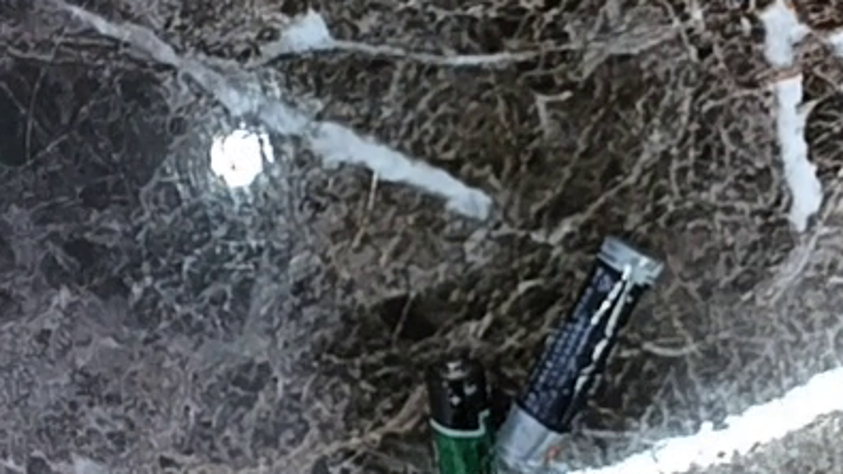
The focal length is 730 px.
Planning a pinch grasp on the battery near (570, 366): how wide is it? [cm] 1 centimeter
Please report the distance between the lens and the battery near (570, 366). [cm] 11 centimeters
